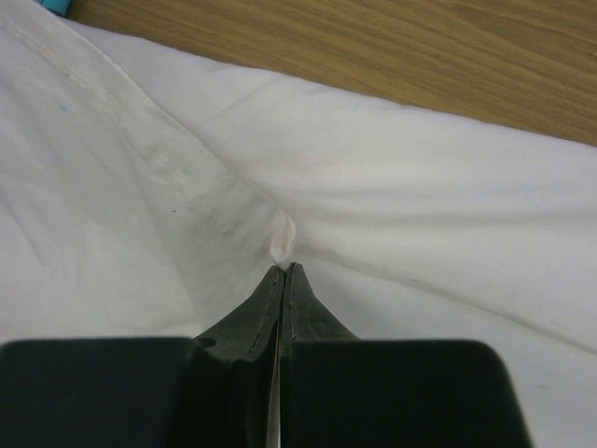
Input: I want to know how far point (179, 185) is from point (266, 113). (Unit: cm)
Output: 5.7 centimeters
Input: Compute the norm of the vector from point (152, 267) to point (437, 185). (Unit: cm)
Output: 14.7 centimeters
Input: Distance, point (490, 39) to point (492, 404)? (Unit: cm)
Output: 21.7 centimeters
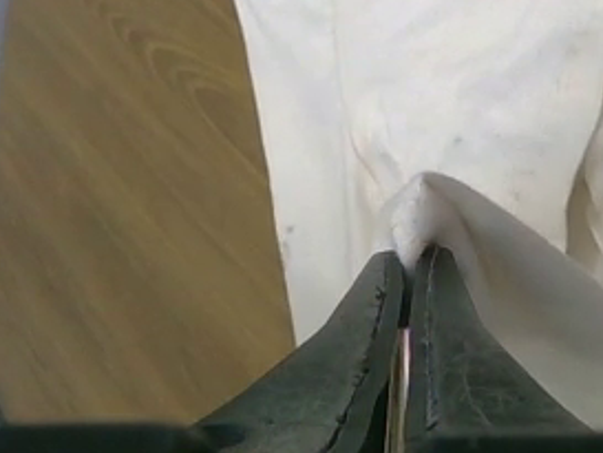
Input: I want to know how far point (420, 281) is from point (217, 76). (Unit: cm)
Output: 37.0 centimeters
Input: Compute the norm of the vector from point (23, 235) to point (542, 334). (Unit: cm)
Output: 62.2 centimeters
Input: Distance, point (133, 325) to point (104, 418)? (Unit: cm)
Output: 8.4 centimeters
